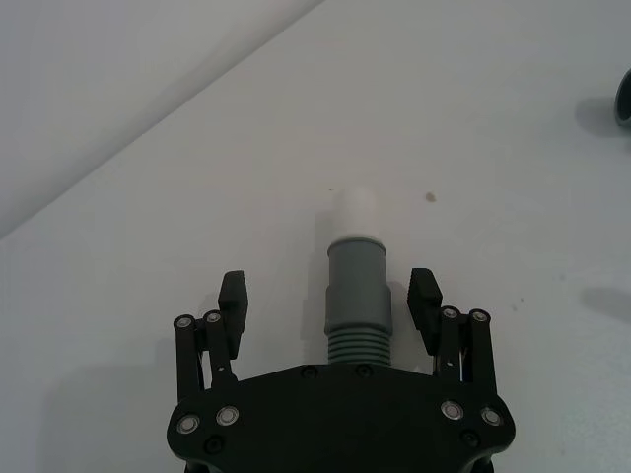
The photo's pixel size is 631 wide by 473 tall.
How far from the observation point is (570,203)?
192mm

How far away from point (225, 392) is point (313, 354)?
0.079 metres

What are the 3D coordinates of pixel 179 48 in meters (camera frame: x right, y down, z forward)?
(-0.100, -0.141, 0.286)

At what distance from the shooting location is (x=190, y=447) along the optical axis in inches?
3.74

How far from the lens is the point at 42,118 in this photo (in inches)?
9.86

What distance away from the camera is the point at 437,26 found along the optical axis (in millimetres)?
268

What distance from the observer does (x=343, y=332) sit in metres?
0.153

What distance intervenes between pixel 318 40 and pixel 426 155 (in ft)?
0.450

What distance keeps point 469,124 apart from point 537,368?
137 millimetres

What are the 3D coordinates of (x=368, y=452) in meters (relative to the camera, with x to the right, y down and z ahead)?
(0.013, 0.052, 0.093)

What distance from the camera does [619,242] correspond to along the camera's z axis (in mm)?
179

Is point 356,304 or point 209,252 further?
point 209,252

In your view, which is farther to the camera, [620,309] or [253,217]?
[253,217]

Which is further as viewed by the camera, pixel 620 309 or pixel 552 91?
pixel 552 91

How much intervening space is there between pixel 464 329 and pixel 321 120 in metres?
0.160

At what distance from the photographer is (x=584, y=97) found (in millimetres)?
225

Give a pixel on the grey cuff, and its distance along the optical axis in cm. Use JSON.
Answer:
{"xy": [355, 286], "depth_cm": 16.0}

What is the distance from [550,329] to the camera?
16.2 cm
